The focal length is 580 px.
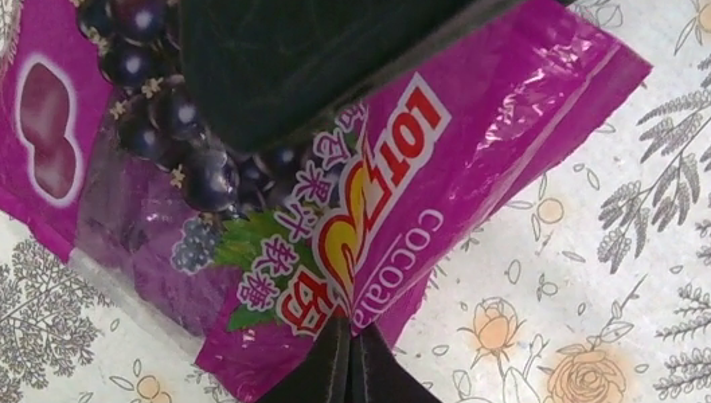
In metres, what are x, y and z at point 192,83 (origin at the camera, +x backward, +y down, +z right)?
(-0.063, -0.012, -0.017)

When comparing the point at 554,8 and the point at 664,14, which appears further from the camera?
the point at 664,14

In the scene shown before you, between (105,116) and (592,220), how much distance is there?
16.2 centimetres

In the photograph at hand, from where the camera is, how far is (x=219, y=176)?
14.3 centimetres

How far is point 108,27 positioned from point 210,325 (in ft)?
0.258

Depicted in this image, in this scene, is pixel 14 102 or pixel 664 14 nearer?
pixel 14 102

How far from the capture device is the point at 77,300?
0.760 ft

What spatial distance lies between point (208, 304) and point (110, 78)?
6.1 cm

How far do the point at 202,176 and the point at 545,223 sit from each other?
0.126 m

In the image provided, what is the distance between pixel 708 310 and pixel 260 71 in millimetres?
202

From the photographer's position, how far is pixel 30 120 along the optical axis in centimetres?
15.7

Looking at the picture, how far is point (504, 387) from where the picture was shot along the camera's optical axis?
0.677ft

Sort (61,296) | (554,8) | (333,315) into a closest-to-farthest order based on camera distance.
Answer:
(554,8)
(333,315)
(61,296)

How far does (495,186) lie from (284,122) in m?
0.059

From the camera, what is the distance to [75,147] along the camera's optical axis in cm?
15.3

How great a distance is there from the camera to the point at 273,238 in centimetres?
14.4

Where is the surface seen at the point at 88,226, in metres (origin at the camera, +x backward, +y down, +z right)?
(-0.160, 0.007, -0.074)

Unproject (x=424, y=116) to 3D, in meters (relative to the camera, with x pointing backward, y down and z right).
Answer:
(-0.107, -0.015, 0.013)

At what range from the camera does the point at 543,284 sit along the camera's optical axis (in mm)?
208

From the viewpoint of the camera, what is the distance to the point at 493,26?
0.100 meters

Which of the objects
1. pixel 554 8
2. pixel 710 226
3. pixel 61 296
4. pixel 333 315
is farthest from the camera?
pixel 61 296

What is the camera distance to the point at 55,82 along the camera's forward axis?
0.492ft

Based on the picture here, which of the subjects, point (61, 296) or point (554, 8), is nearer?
point (554, 8)
